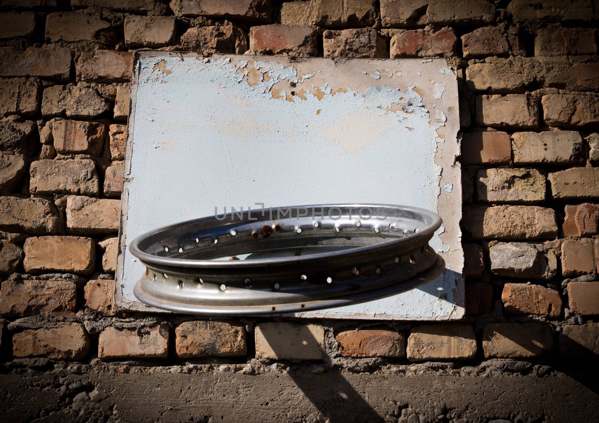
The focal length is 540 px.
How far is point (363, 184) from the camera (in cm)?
106.5
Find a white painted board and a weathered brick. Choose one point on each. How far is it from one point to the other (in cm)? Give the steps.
White painted board: pixel (295, 152), depth ≈ 108.2 cm
Weathered brick: pixel (510, 222), depth ≈ 107.6 cm
Offset in the image plane ≈ 45.4 cm
Depth offset = 108.2 - 107.6 = 0.6 cm
Straight-line distance = √(offset in the image plane² + depth offset²) = √(45.4² + 0.6²) = 45.4 cm
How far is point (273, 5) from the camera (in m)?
1.150
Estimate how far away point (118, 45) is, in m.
1.148
